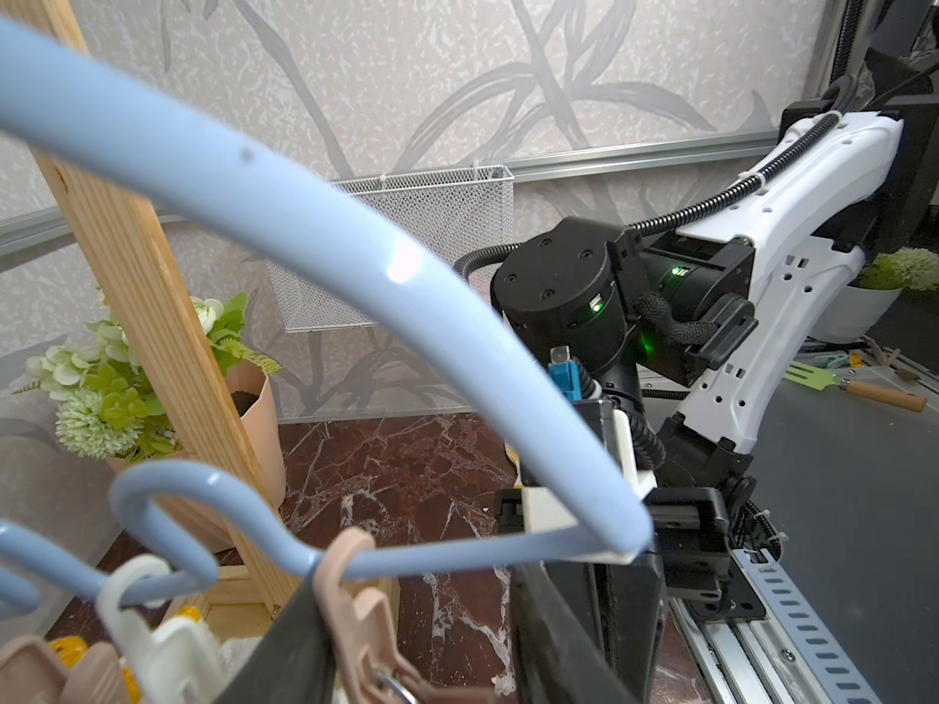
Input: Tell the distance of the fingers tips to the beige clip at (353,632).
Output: 2.1 centimetres
